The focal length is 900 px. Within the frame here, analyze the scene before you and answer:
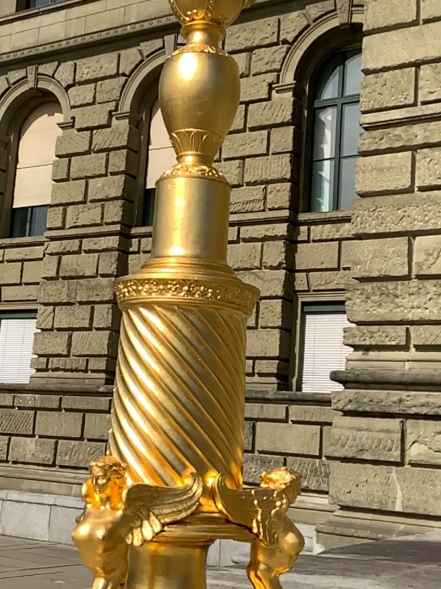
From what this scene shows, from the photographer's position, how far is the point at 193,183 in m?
2.60

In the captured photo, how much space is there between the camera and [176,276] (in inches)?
98.5

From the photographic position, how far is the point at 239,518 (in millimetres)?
2459

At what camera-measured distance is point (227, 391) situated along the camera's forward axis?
2480mm

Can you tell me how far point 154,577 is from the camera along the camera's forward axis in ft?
7.74

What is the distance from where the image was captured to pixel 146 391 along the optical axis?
241 cm

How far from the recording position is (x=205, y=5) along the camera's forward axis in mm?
2723

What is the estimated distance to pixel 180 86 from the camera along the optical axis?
8.74ft

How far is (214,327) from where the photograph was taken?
2.51 metres

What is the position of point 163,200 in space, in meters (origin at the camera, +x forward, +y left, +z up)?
(2.63, 0.17, 0.27)

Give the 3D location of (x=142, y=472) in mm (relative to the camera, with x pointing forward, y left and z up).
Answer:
(2362, 205, -463)
